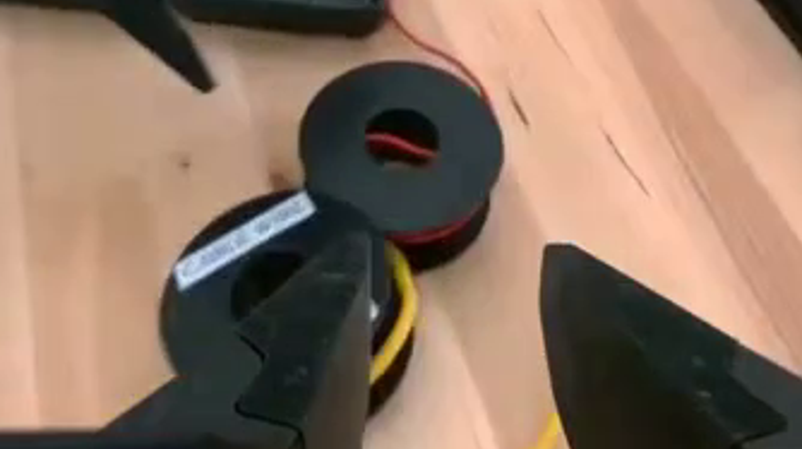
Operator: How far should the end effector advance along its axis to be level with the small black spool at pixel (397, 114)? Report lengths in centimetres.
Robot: Roughly 15.5 centimetres
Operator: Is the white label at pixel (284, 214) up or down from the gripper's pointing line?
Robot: Down
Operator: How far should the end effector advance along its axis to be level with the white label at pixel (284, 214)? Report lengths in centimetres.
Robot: Roughly 11.5 centimetres
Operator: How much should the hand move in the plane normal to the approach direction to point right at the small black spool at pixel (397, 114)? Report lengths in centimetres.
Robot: Left by 0.8 centimetres, then down by 2.9 centimetres
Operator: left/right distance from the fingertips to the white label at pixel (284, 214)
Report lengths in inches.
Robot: Left by 1.6 inches
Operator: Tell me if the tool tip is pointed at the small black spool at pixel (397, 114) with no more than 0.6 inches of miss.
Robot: Nope
